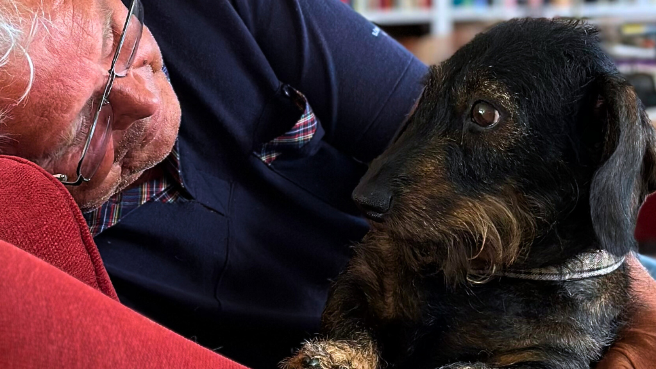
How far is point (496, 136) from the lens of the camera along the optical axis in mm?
1157

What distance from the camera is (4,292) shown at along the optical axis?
0.74m

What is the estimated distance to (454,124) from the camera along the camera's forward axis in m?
1.18

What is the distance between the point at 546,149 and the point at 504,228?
0.12 metres

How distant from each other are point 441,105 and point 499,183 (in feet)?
0.44

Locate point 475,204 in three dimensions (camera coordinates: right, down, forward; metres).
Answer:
(0.20, 0.03, 1.16)

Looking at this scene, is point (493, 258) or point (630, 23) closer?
point (493, 258)

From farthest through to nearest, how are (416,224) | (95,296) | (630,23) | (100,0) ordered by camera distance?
(630,23) → (100,0) → (416,224) → (95,296)

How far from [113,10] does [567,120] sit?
702mm

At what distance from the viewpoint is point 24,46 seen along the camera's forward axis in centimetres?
118

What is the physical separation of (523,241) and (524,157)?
0.11 meters

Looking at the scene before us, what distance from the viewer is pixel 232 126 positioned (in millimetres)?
1504

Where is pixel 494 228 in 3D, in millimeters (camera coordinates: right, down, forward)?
(220, 59, 1152)

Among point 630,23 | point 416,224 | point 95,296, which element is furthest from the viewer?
point 630,23

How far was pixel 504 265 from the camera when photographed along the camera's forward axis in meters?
1.17

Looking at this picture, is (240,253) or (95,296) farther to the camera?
(240,253)

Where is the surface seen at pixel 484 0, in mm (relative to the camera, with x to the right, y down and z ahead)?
(896, -1051, 4994)

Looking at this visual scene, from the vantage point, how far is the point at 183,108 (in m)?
1.53

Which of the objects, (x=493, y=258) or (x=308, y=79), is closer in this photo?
(x=493, y=258)

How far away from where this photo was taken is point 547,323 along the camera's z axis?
1167mm

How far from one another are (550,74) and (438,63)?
0.59 feet

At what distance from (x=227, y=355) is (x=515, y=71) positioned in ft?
2.20

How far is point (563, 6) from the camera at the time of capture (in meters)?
4.94
